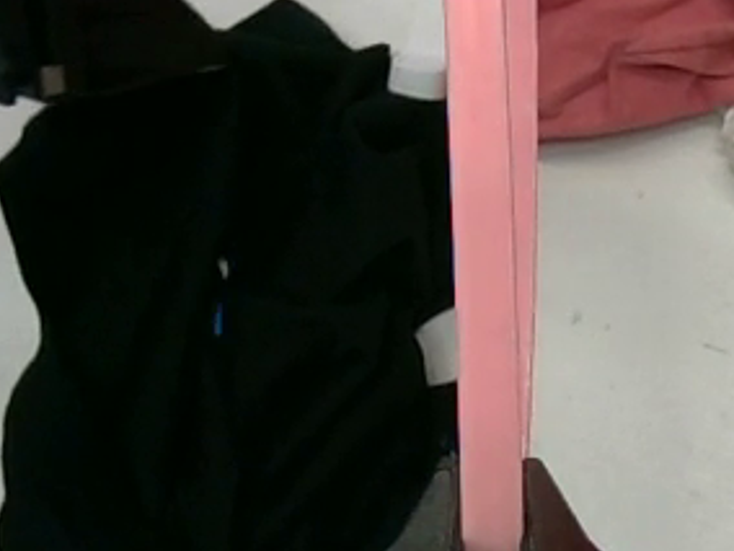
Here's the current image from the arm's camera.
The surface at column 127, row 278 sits 0.46 metres from the camera.
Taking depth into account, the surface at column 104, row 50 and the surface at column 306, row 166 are 0.12 metres apart.
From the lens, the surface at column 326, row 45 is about 0.53 metres away.
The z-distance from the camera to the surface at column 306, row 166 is 0.46 metres.
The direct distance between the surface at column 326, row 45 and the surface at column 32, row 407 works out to 0.23 metres.
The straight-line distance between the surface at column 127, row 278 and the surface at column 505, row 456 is 0.37 metres.
